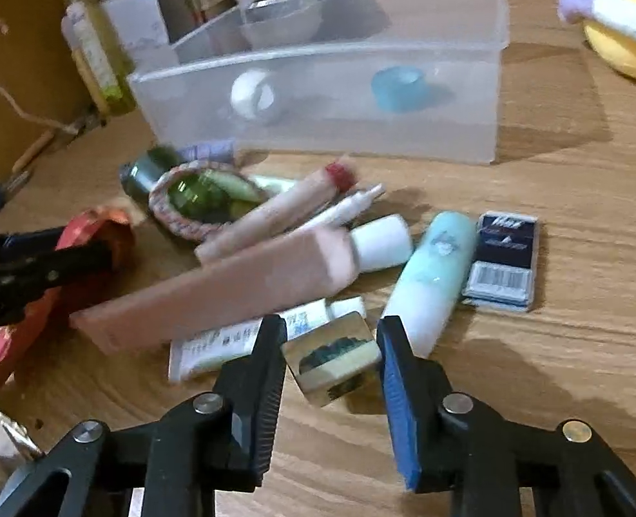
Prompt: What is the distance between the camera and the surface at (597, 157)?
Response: 0.188 meters

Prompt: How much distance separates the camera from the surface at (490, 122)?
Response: 0.186 meters

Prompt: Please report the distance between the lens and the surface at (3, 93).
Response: 0.350 meters

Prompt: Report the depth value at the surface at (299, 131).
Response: 0.246 meters

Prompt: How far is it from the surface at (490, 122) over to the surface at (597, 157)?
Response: 0.076 meters

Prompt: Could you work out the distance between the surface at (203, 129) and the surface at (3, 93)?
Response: 0.336 meters

